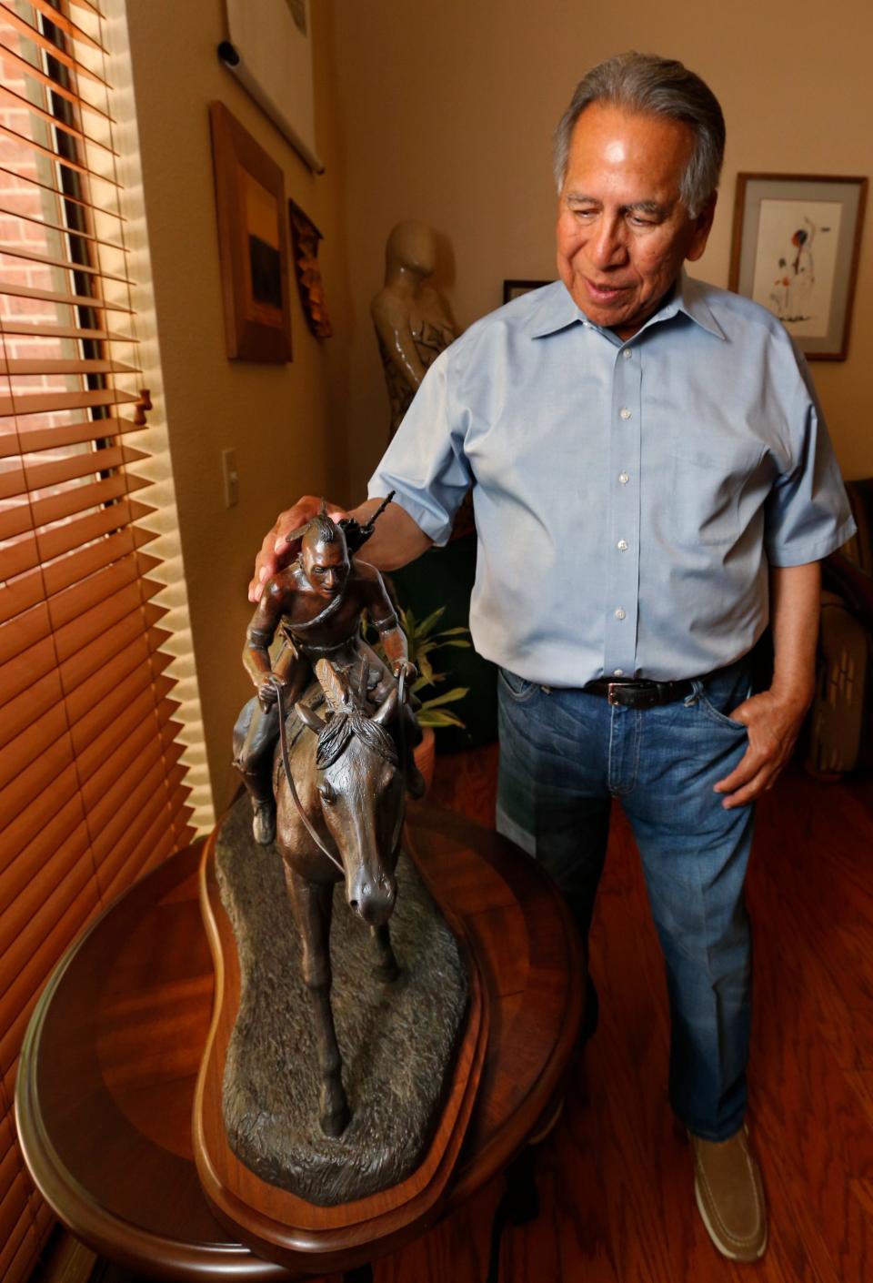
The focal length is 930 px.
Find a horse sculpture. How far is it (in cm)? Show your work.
Position in the image: (338, 843)
Opposite edges: (331, 1132), (362, 659)
Size in the image = √((362 − 331)² + (1132 − 659)²) = 474 px
Physical size ≈ 38.6 cm
Distance from the camera = focal length × physical size / size in the image = 930 × 38.6 / 474 = 75.7 cm
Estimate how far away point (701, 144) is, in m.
1.037
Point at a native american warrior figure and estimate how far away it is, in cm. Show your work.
Position in the image: (308, 639)
Opposite edges: (259, 842), (354, 523)
Size in the image = √((354 − 259)² + (842 − 523)²) = 333 px
Physical size ≈ 30.3 cm
Distance from the camera = focal length × physical size / size in the image = 930 × 30.3 / 333 = 84.6 cm
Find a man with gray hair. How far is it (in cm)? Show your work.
Position in the image: (636, 566)
Opposite edges: (591, 72), (735, 1257)
Size in the image = √((735 − 591)² + (1257 − 72)²) = 1194 px
Physical size ≈ 153.5 cm
Distance from the camera = focal length × physical size / size in the image = 930 × 153.5 / 1194 = 119.6 cm
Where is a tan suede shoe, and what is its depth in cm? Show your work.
Position in the image: (731, 1196)
Opposite edges: (717, 1141), (747, 1260)
Size in the image = √((747 − 717)² + (1260 − 1141)²) = 123 px
Physical size ≈ 18.7 cm
Distance from the camera = focal length × physical size / size in the image = 930 × 18.7 / 123 = 141.4 cm
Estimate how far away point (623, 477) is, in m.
1.147
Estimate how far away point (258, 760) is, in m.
0.873
